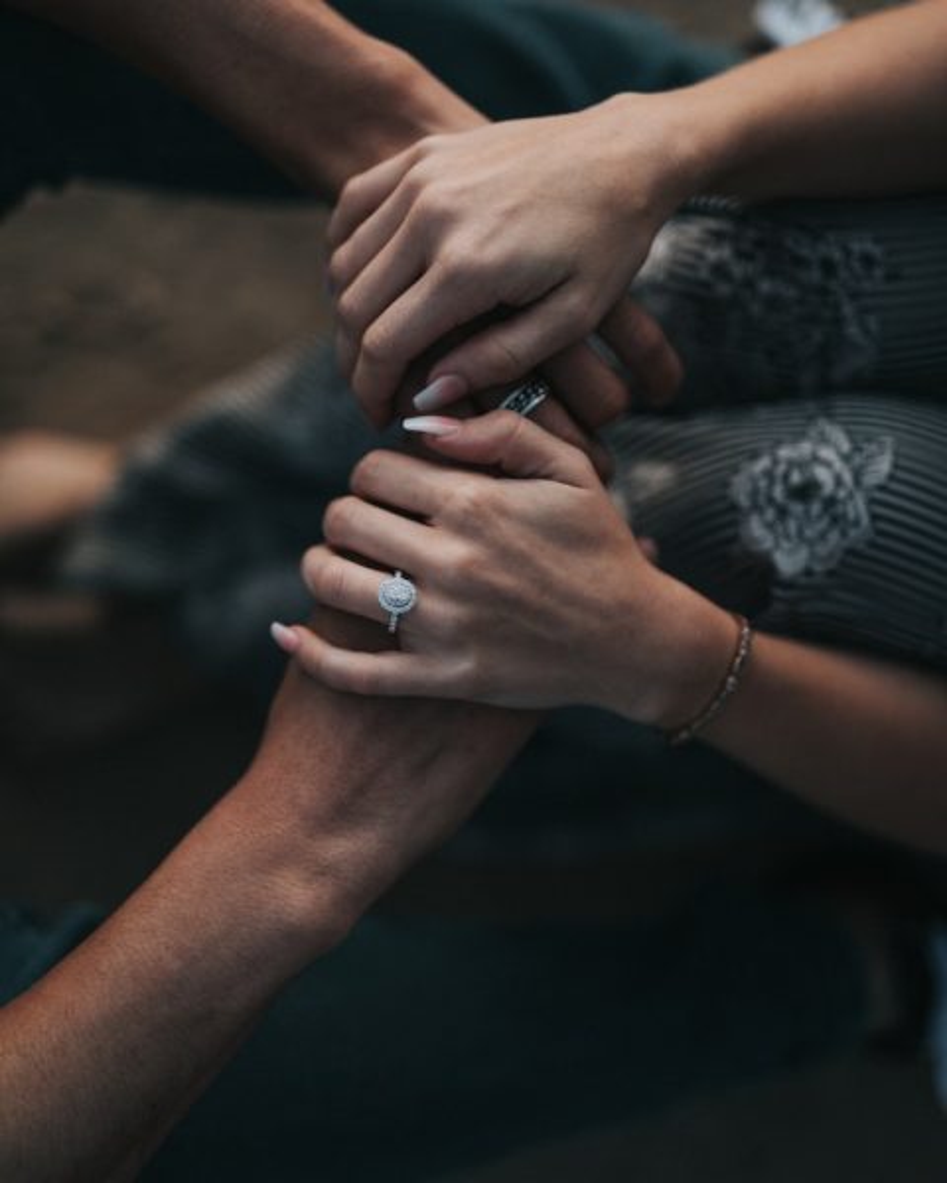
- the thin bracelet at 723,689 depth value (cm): 74
